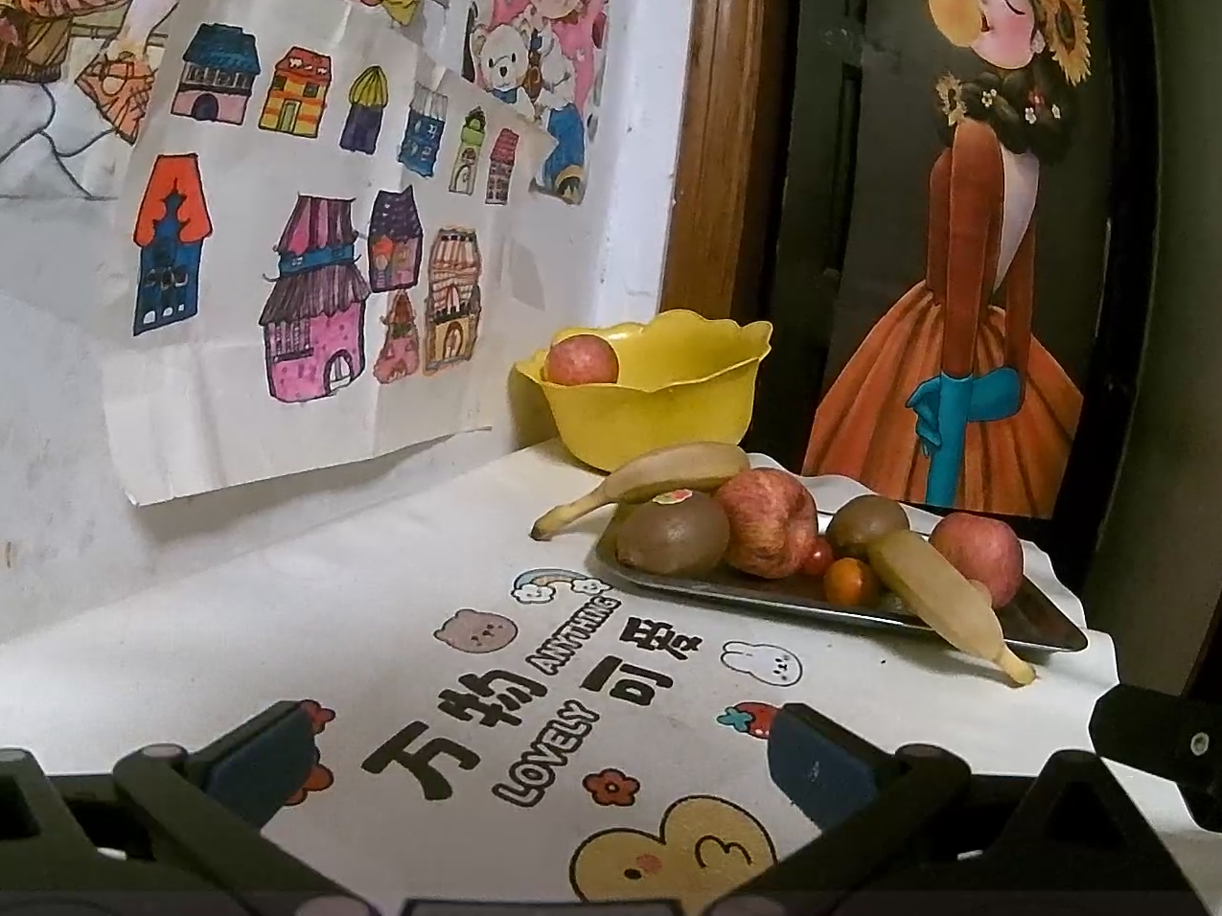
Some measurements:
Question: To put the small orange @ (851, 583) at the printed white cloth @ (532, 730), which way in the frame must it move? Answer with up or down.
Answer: down

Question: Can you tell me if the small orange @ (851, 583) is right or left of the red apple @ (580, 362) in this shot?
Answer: right

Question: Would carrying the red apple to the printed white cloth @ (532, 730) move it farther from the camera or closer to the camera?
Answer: closer

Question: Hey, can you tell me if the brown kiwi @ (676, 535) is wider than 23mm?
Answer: yes

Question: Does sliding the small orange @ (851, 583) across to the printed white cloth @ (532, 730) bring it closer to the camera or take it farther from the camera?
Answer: closer

